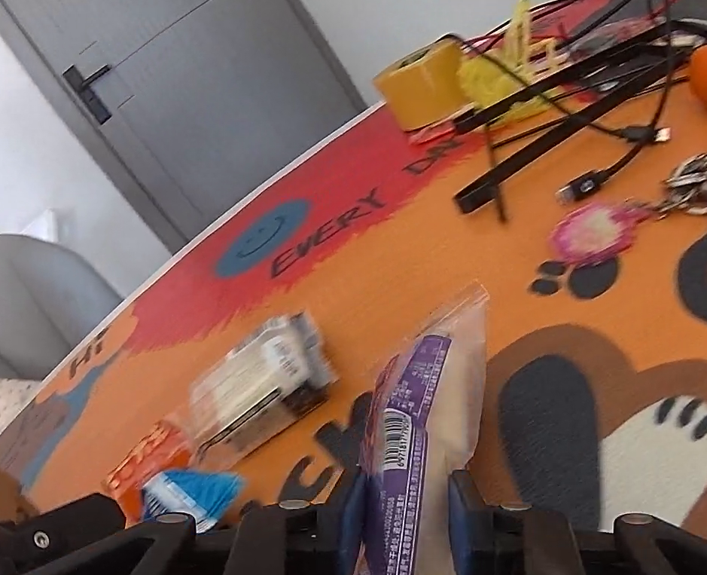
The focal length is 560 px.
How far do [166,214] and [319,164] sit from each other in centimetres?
149.3

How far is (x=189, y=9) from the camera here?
1659mm

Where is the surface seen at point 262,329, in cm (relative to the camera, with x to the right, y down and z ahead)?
(-4.5, 2.0, 27.4)

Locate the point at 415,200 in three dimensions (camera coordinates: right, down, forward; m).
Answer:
(0.038, -0.055, 0.349)

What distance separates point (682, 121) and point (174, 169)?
1781 mm

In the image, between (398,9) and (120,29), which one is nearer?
(398,9)

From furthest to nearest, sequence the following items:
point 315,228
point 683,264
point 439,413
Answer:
point 315,228 > point 683,264 > point 439,413

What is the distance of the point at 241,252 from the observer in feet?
1.481

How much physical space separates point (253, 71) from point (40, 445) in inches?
64.59

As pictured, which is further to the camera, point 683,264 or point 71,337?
point 71,337

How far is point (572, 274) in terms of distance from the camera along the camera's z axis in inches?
8.75

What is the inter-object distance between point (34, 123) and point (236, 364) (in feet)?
5.815

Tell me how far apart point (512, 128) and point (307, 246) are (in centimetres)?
16.0

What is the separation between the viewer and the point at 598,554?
0.080 meters

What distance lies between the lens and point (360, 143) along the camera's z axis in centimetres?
49.7

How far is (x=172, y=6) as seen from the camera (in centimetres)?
163.6

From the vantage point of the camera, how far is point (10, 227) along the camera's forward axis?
1663mm

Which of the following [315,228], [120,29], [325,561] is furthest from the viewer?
[120,29]

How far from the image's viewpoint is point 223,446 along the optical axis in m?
0.242

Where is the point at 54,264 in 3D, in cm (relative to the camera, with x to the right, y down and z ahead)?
(-53.2, -5.1, 90.2)

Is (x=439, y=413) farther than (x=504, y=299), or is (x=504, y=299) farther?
(x=504, y=299)

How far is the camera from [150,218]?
185.0 centimetres

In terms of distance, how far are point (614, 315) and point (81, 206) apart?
1.880 metres
